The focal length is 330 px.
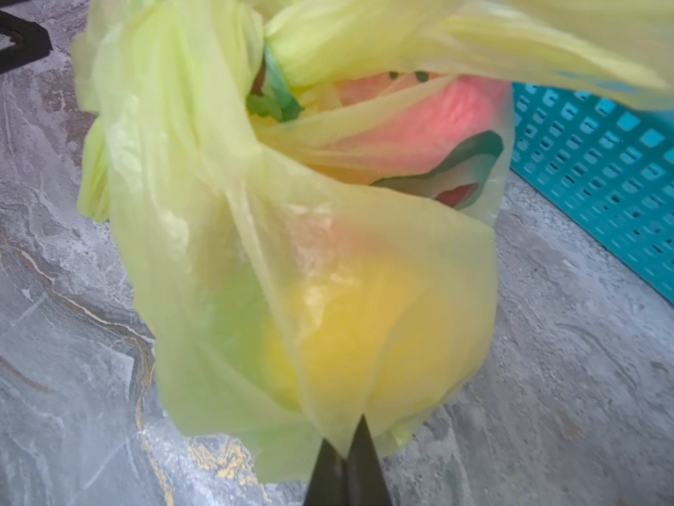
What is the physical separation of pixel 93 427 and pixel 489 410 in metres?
0.220

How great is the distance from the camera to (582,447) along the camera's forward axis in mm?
168

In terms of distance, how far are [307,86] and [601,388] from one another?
8.29 inches

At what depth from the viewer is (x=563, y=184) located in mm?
189

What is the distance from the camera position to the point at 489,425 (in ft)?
0.574

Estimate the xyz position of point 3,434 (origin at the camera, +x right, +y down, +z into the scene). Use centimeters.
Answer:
(-18.7, 9.5, 18.9)

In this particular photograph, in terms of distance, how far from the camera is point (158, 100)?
0.239 feet

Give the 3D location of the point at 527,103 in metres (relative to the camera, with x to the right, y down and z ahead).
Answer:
(0.101, -0.074, 0.168)

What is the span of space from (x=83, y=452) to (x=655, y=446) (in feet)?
0.996

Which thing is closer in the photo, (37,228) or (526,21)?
(526,21)

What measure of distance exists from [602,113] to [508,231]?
8.5 cm

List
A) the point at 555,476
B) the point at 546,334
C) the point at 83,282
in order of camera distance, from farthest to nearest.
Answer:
the point at 83,282 → the point at 546,334 → the point at 555,476

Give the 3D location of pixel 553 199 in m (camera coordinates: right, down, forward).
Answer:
(0.139, -0.032, 0.206)

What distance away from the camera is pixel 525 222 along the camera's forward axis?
0.212m

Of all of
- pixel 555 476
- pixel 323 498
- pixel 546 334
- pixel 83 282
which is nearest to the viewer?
pixel 323 498

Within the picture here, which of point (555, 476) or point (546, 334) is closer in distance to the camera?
point (555, 476)

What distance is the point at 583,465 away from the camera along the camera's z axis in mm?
166

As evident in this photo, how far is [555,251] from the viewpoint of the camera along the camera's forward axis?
204 mm

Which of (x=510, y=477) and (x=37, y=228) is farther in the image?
(x=37, y=228)

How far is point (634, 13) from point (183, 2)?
94 mm

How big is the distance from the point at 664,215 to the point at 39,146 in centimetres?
40.6

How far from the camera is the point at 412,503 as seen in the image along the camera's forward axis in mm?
166

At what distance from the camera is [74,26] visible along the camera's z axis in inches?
11.96
